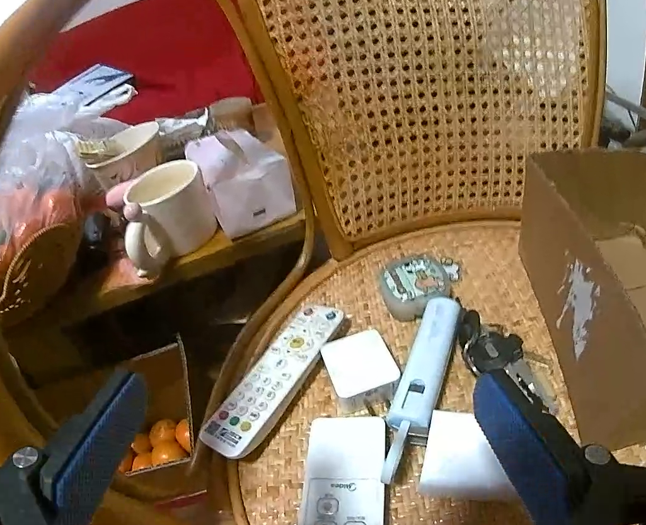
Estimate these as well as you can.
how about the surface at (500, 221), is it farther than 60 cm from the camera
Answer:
no
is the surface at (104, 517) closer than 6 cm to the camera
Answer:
no
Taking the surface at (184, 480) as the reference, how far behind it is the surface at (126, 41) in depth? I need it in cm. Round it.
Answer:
roughly 117 cm
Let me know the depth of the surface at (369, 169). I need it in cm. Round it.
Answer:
roughly 38 cm
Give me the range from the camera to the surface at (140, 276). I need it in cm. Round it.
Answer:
roughly 40 cm
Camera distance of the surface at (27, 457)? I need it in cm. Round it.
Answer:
roughly 6 cm
